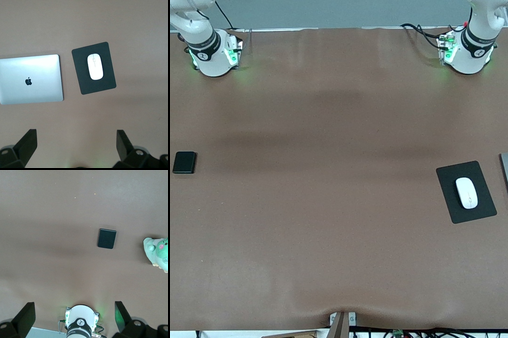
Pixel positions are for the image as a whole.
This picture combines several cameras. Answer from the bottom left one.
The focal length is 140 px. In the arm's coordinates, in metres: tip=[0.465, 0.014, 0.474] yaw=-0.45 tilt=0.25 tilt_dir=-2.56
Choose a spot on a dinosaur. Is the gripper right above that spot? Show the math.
Dinosaur: at (167, 254)
Going straight down, the gripper lands at: (93, 233)
Offset right in the image ~ 0.250 m
Offset up in the image ~ -0.038 m
Image right, in the arm's axes = (cos(yaw), sin(yaw)) = (cos(-0.45), sin(-0.45)) = (0.900, -0.435)
Image up, in the arm's axes = (-sin(yaw), cos(yaw)) = (0.435, 0.900)
Move = offset right * image right + offset up * image up = 0.250 * (0.900, -0.435) + (-0.038) * (0.435, 0.900) = (0.208, -0.143) m
New position = tip + move = (0.465, 0.014) + (0.208, -0.143) = (0.673, -0.129) m
Distance to move = sqrt(0.208**2 + (-0.143)**2) = 0.252 m
Lined up (within 0.02 m)? 0.252 >= 0.02, so no
